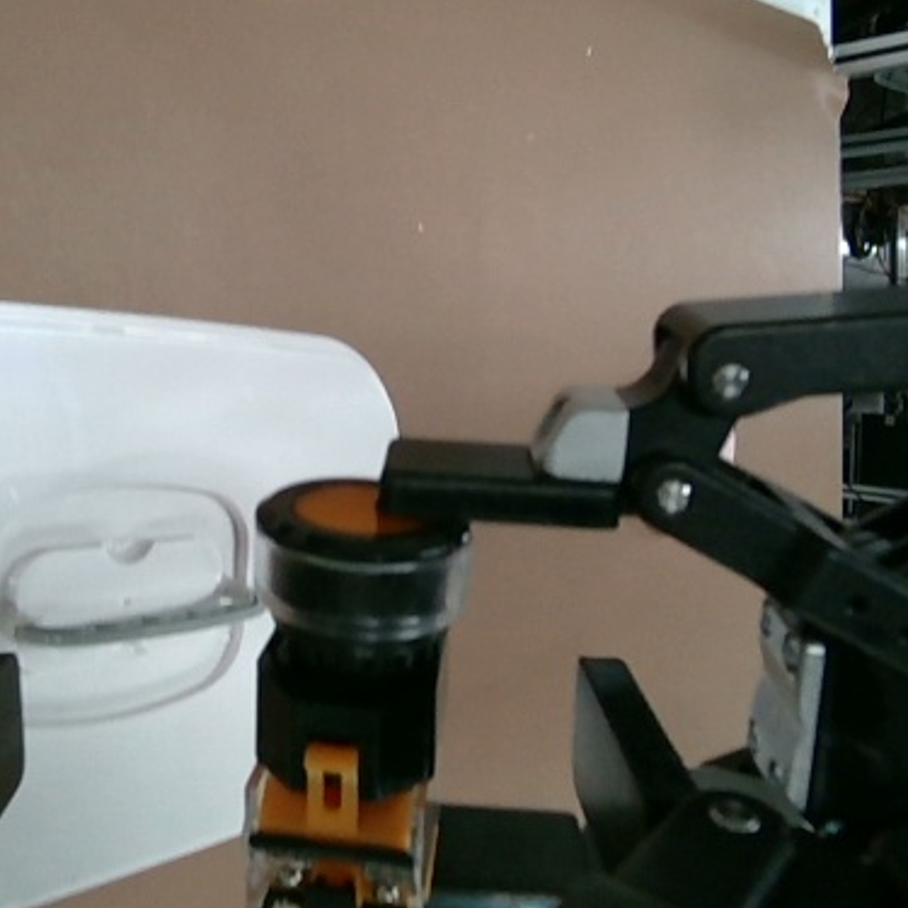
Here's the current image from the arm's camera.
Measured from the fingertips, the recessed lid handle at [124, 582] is 24.7 centimetres away.
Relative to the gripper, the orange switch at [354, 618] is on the right.
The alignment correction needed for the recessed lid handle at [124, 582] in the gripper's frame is 8.7 centimetres left and 5.3 centimetres down.
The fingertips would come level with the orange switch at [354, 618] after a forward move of 0.8 centimetres.
